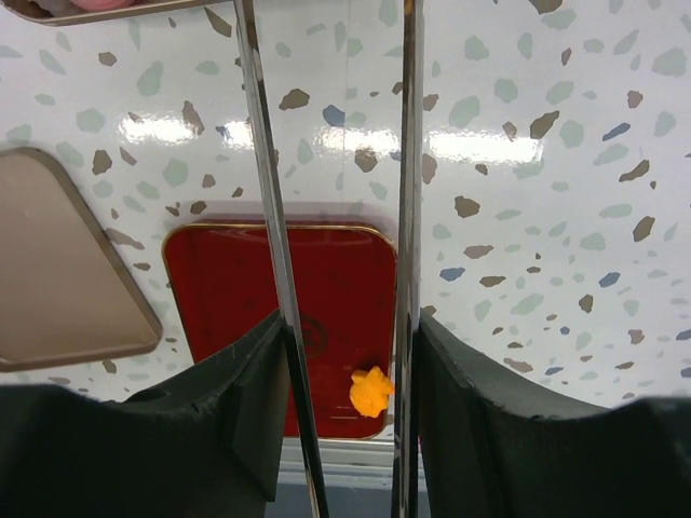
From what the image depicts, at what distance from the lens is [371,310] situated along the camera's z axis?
0.343 meters

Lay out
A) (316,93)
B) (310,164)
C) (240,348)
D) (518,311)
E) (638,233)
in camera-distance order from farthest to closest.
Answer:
(518,311)
(638,233)
(310,164)
(316,93)
(240,348)

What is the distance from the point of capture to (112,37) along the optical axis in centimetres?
23.8

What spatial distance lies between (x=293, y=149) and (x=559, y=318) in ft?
0.821

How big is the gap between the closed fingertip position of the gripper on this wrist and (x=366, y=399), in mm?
245

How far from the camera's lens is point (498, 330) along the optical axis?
1.170 feet

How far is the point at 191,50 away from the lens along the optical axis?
9.48 inches

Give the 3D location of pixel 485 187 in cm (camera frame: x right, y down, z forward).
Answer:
(8.8, -5.2, 28.3)

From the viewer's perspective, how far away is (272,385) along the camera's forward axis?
0.108m

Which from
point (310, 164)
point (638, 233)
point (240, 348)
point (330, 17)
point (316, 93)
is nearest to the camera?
point (240, 348)

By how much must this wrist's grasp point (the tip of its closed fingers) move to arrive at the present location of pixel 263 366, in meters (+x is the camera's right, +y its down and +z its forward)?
(-0.019, 0.005, -0.052)

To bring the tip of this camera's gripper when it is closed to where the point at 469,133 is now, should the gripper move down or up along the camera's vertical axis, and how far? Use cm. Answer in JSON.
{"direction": "up", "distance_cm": 10.0}

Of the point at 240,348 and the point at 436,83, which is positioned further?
the point at 436,83

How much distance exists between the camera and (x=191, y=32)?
0.774ft

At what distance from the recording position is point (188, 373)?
8.8 centimetres

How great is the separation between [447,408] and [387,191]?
0.707ft

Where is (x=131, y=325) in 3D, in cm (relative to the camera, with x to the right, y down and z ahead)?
(-19.2, 5.1, 36.3)

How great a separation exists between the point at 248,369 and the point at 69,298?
1.097 feet

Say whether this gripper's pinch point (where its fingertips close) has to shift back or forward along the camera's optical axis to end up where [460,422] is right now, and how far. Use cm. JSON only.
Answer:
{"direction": "back", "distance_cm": 7.2}

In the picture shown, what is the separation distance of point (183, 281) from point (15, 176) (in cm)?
13.0

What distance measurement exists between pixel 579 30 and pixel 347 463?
44.8 centimetres

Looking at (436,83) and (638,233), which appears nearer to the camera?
(436,83)

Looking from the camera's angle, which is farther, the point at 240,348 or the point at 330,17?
the point at 330,17

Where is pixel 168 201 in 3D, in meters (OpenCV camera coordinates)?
(-0.130, -0.045, 0.296)

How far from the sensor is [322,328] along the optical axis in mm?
357

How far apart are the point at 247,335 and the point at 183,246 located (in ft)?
0.704

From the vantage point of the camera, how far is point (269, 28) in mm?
234
